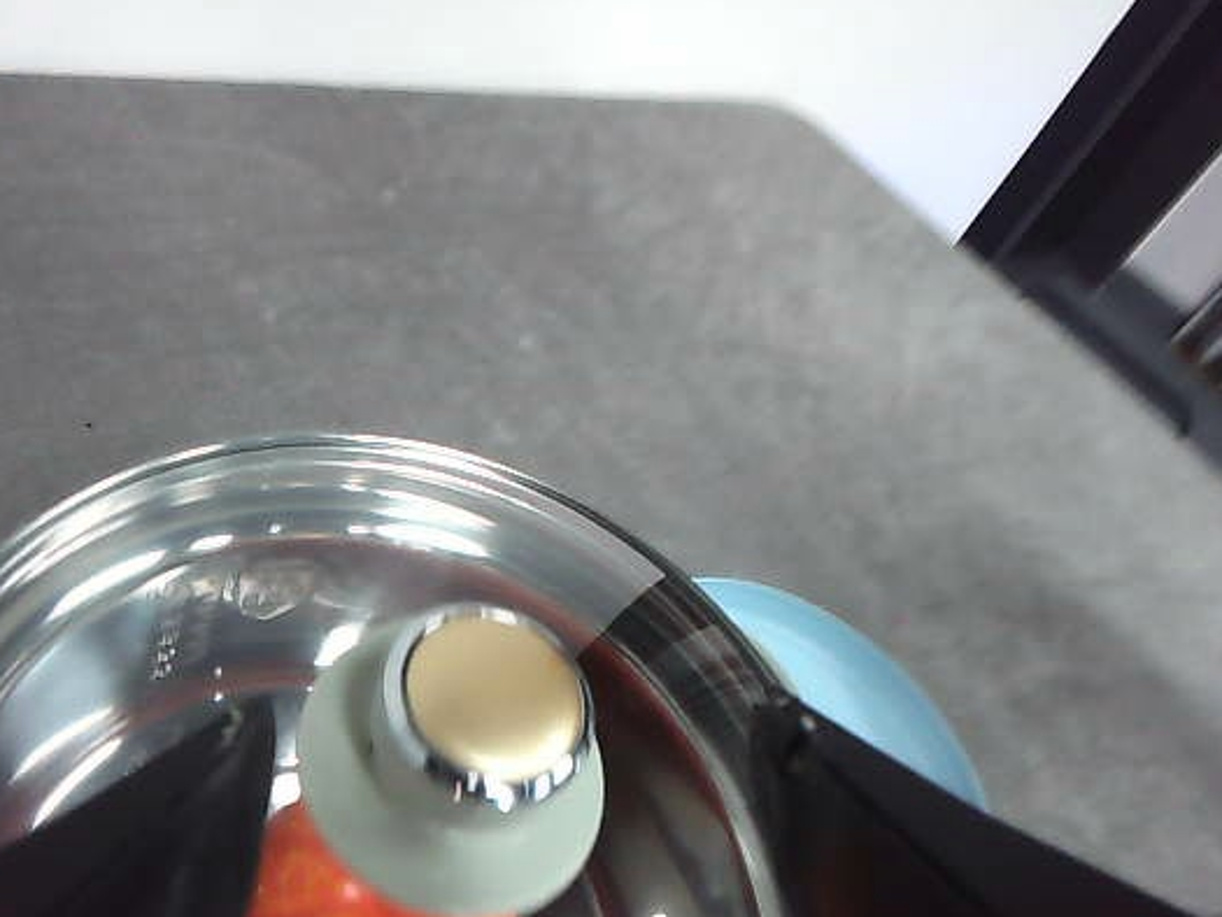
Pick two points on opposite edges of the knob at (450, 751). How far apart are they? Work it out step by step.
Physical span ~ 6.3 cm
Edge pixels: (450, 606), (450, 915)
Span in pixels = 915 - 606 = 309 px
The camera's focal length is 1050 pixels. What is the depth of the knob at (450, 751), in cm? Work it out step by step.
Depth = focal length * physical span / span in pixels = 1050 * 6.3 / 309 = 21.4 cm
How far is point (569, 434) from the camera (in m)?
0.591
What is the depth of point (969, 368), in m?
0.809
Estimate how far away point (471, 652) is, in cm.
22.4
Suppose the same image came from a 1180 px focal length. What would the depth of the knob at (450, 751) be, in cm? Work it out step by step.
Depth = focal length * physical span / span in pixels = 1180 * 6.3 / 309 = 24.1 cm
